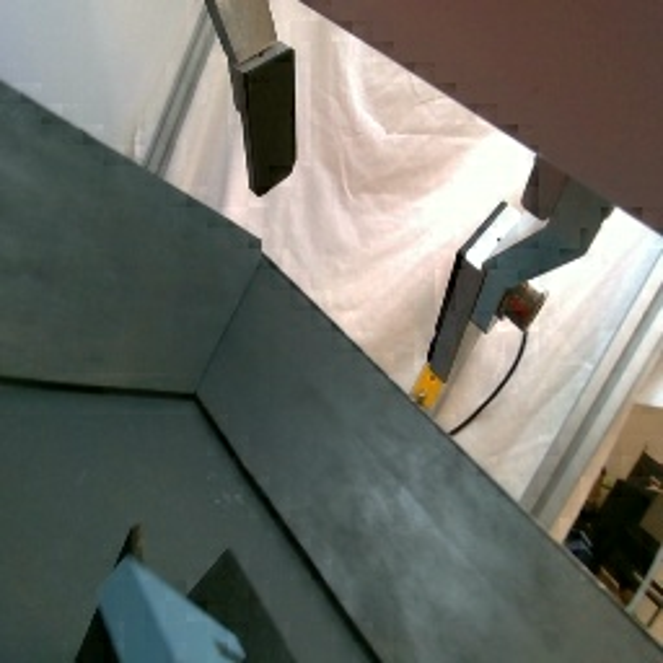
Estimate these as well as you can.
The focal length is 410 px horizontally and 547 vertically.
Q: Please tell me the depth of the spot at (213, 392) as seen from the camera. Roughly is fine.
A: about 52cm
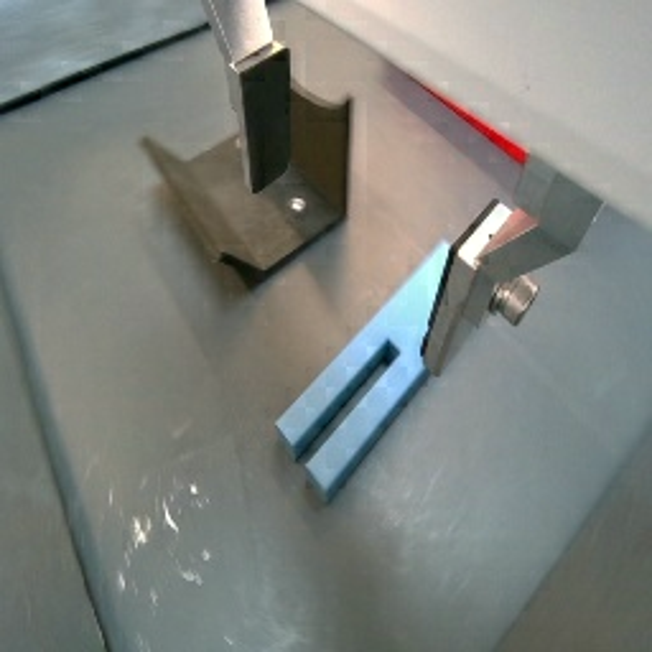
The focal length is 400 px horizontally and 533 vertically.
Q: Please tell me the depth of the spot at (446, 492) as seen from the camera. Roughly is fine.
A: about 21cm
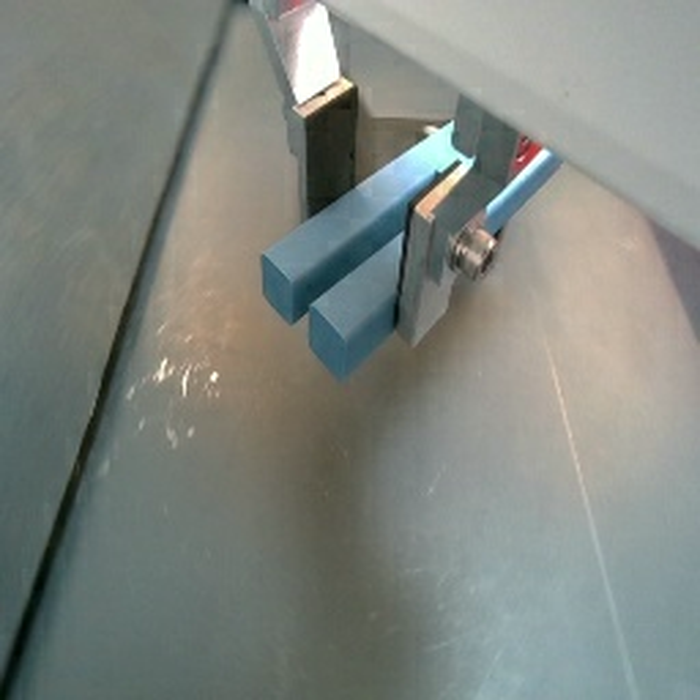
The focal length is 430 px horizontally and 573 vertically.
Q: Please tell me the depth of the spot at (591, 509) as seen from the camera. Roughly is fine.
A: about 21cm
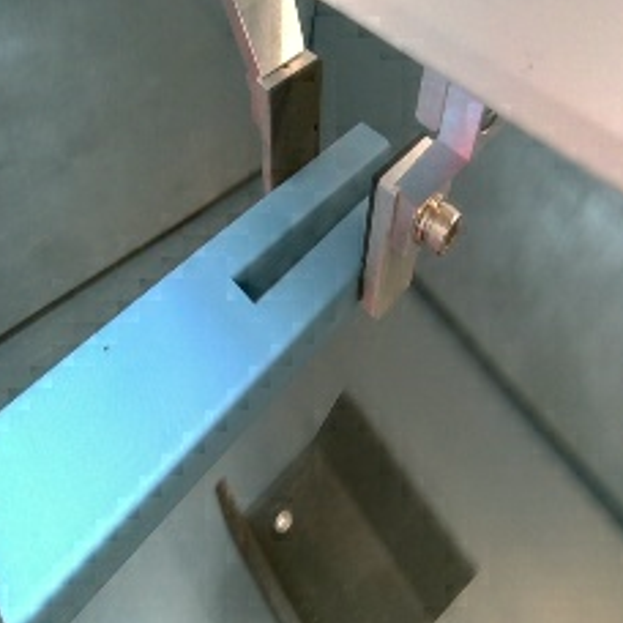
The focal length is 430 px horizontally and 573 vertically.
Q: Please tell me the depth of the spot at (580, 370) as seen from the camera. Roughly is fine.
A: about 32cm
